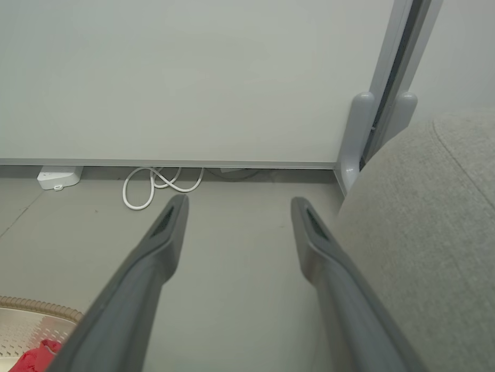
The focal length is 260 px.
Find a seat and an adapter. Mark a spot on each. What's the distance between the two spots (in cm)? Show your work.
Seat: at (478, 229), depth ≈ 13.7 cm
Adapter: at (58, 177), depth ≈ 65.7 cm
Gap in the image plane ≈ 59.5 cm
Depth gap = 65.7 − 13.7 = 52.0 cm
Total distance = √(gap in the image plane² + depth gap²) = √(59.5² + 52.0²) = 79.0 cm
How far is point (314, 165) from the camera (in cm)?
60.3
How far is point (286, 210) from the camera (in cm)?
59.7
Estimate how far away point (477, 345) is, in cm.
11.4
